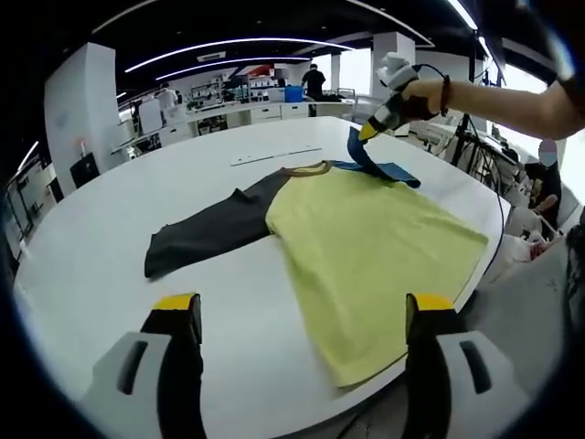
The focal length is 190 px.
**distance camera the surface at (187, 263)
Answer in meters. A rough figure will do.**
0.24 m

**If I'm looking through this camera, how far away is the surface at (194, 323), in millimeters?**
73 mm

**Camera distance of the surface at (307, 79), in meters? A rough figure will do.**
4.16 m

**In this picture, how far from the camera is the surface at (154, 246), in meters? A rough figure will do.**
0.25 m

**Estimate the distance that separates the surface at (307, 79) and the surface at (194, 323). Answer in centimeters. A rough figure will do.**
546 cm

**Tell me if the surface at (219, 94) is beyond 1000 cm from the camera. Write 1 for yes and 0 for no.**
0

